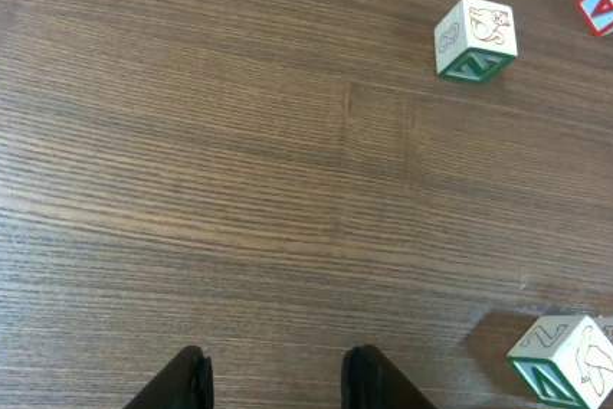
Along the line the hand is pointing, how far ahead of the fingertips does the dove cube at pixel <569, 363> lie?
About 7.8 centimetres
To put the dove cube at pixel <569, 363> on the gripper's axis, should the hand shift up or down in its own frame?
Down
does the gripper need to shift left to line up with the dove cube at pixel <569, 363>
No
